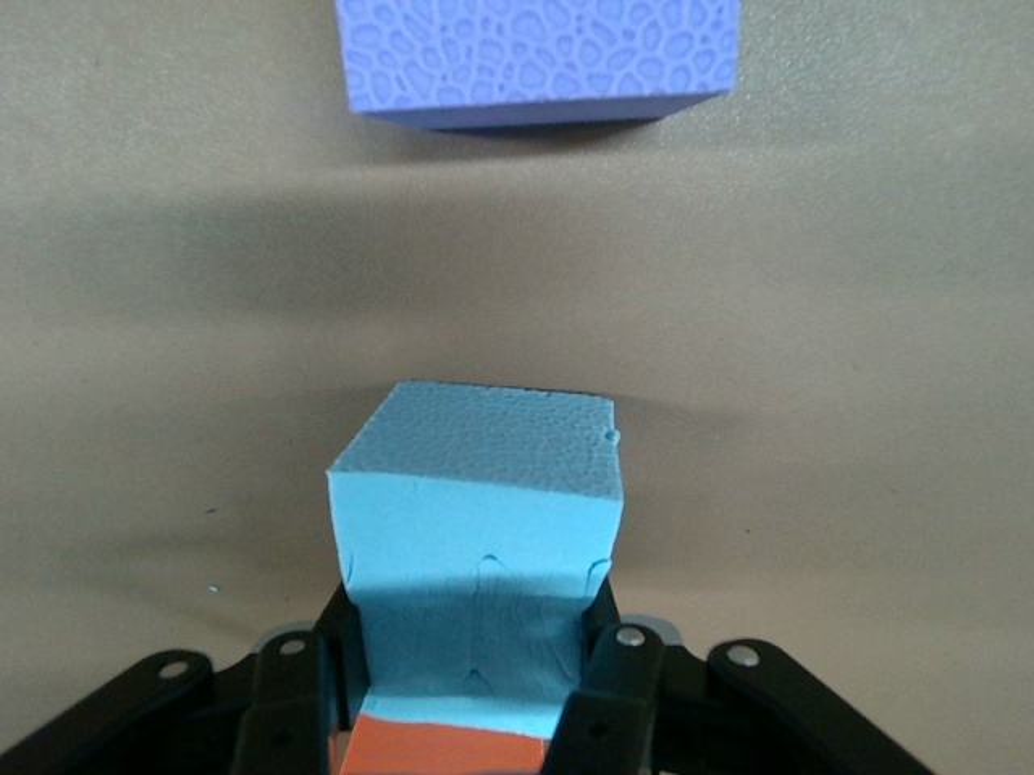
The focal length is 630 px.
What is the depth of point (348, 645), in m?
0.13
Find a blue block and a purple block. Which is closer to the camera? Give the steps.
Blue block: at (477, 486), depth: about 12.3 cm
Purple block: at (533, 55), depth: about 8.3 cm
Compare the depths: 8.3 < 12.3
Closer: purple block
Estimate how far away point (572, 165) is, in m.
0.14
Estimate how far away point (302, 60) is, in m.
0.14
